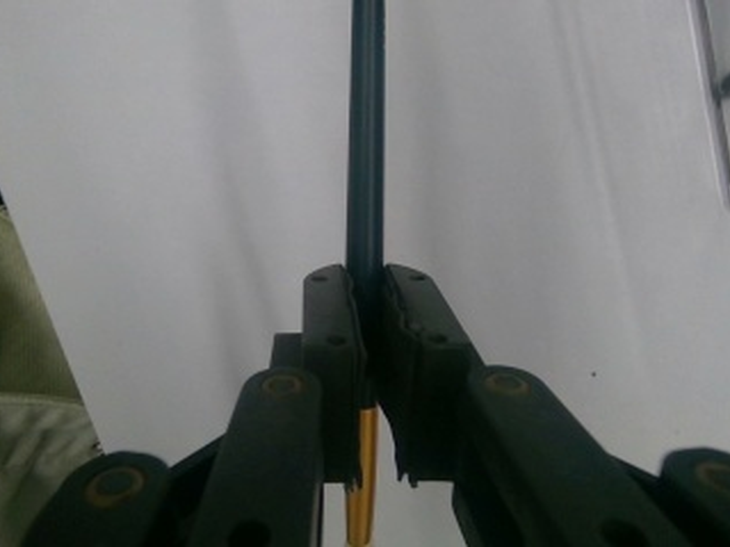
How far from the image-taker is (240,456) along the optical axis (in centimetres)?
5.5

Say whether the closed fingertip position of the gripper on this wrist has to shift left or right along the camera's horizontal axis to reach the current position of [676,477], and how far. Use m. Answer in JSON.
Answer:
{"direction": "right", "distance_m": 0.035}

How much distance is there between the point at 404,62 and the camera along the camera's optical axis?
0.545 feet

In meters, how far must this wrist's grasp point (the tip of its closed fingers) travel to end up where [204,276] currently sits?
0.079

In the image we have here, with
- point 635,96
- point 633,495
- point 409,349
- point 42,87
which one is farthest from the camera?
point 635,96

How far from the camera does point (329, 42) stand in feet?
0.532

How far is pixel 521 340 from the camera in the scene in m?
0.186

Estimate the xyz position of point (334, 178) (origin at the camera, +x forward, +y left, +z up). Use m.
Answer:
(0.169, 0.011, 0.032)

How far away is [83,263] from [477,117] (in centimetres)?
14.4

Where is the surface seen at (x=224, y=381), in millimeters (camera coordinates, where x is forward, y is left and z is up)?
(176, 51, -39)

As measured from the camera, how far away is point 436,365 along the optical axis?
0.241ft

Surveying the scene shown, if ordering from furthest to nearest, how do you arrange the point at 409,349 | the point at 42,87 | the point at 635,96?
the point at 635,96
the point at 42,87
the point at 409,349

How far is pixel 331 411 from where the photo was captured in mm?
73

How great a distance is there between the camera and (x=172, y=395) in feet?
0.571

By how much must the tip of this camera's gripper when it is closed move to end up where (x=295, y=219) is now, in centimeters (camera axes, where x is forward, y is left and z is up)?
(5.7, 2.3, 2.5)

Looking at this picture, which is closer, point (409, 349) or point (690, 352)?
point (409, 349)

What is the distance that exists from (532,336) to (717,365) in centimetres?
7.2

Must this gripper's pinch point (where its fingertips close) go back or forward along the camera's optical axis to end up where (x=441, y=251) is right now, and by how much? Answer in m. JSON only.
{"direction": "forward", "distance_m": 0.065}

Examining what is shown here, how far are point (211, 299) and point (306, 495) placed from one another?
131 mm

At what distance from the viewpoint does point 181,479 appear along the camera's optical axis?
0.192 feet

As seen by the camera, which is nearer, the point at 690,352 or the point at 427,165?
the point at 427,165

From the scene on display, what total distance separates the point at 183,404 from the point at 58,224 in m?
0.077

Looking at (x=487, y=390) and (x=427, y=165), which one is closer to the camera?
(x=487, y=390)

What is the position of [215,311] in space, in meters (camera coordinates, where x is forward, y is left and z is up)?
(0.171, 0.053, -0.013)

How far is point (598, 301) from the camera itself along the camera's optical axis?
18.7 cm

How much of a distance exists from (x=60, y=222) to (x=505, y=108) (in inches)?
6.15

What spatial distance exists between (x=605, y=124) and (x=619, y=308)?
0.066m
